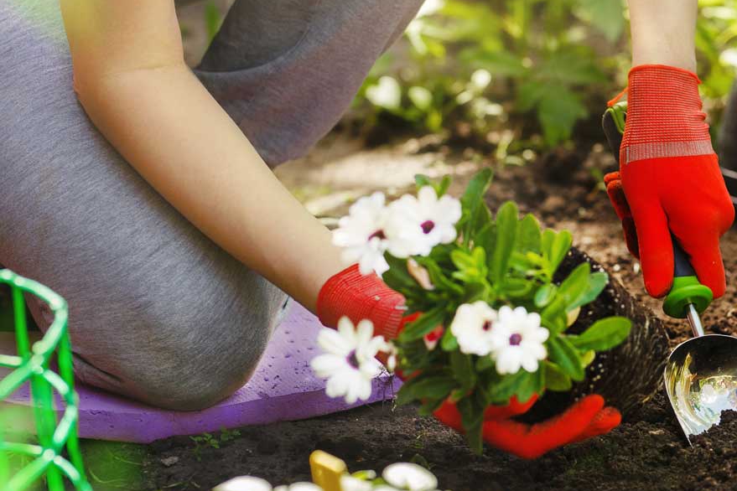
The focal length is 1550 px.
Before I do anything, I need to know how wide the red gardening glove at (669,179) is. 0.10 metres or so.
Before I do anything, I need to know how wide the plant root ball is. 0.09 metres or so.
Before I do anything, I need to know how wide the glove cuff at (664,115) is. 0.08 metres or so.
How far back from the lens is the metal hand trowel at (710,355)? It's about 1.29 metres away.
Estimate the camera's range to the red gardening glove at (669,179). Approximately 1.27 metres.
